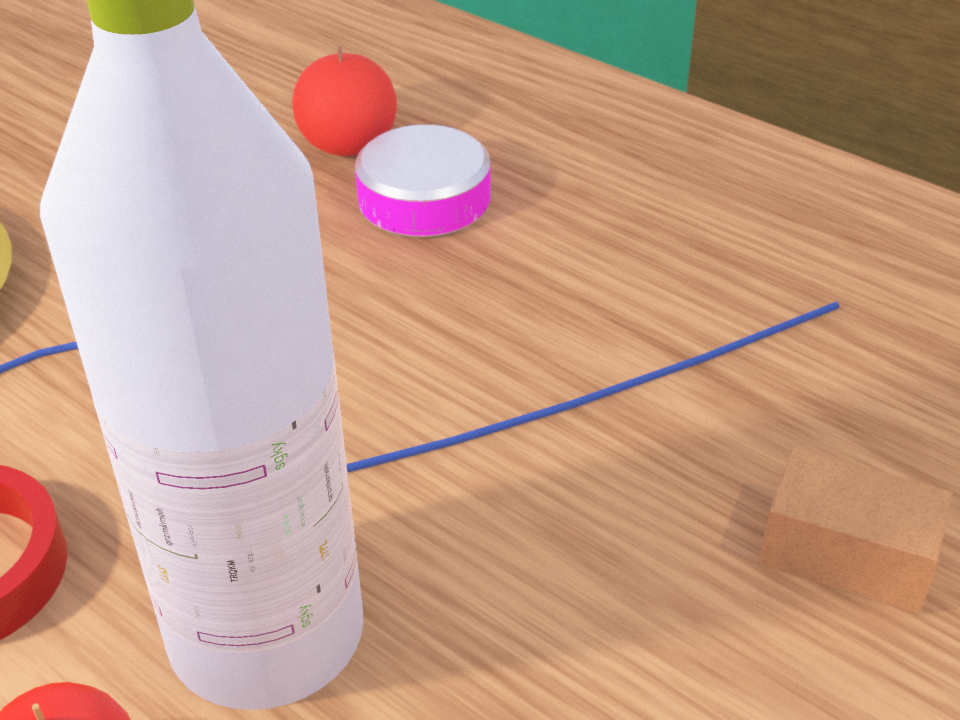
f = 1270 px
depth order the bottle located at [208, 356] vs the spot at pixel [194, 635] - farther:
The spot at pixel [194, 635].
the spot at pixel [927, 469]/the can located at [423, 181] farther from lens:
The can located at [423, 181].
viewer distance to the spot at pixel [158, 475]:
444 millimetres.
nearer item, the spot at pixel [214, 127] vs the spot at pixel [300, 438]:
The spot at pixel [214, 127].
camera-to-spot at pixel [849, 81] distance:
2218 millimetres.
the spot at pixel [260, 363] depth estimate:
418 millimetres.
